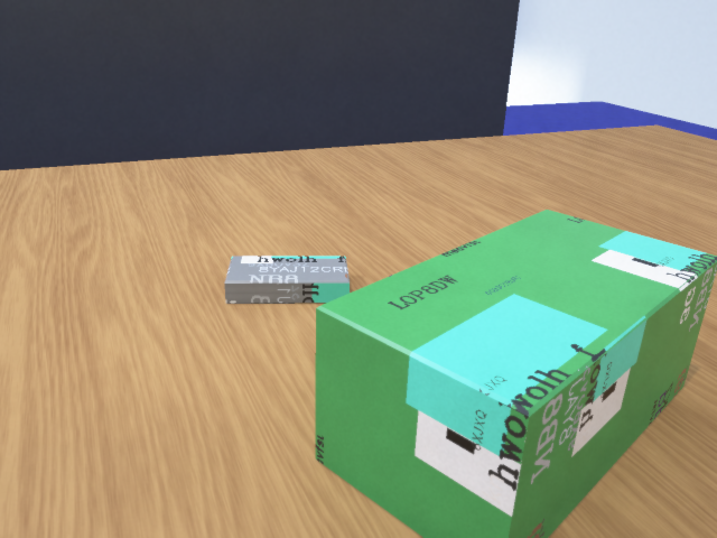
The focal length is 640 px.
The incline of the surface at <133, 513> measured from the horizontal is 0°.
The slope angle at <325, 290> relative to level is 90°.
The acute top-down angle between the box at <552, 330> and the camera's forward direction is 43°.
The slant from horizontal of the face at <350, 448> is 90°.
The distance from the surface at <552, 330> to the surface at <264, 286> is 13.9 cm.
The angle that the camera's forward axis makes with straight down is 66°.
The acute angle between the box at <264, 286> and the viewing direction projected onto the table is 85°.
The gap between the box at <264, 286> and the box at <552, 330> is 6.1 cm.
